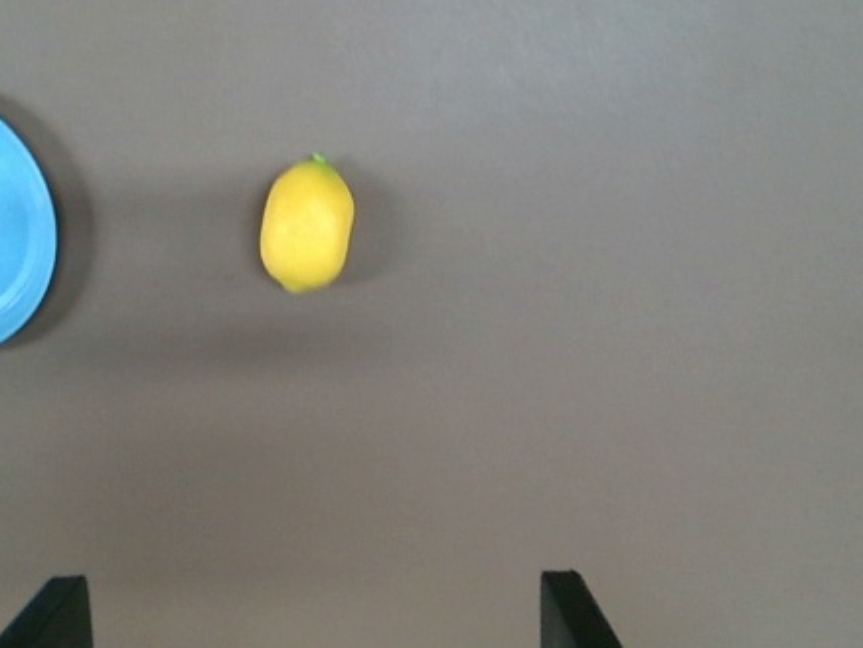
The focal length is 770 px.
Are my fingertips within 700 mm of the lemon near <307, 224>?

yes

